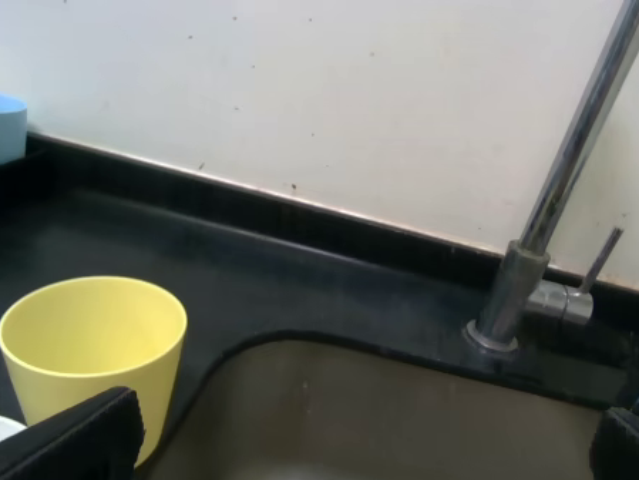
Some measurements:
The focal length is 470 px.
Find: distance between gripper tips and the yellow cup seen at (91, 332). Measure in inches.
9.0

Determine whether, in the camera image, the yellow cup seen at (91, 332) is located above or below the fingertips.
above

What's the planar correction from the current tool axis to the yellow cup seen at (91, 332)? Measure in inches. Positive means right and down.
-6.3, 3.4

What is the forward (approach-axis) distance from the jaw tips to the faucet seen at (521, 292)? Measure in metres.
0.255

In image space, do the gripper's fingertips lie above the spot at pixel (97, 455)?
yes

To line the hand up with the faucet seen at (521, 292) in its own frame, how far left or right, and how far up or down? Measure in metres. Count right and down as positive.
0.123, 0.132

